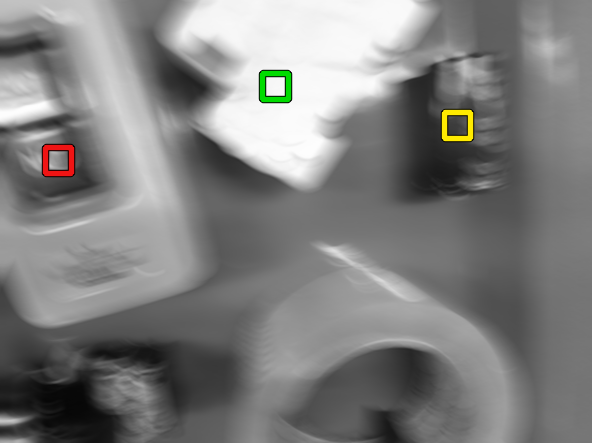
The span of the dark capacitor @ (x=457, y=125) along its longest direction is 5.0 cm.
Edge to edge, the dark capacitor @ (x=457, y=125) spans 2.8 cm.
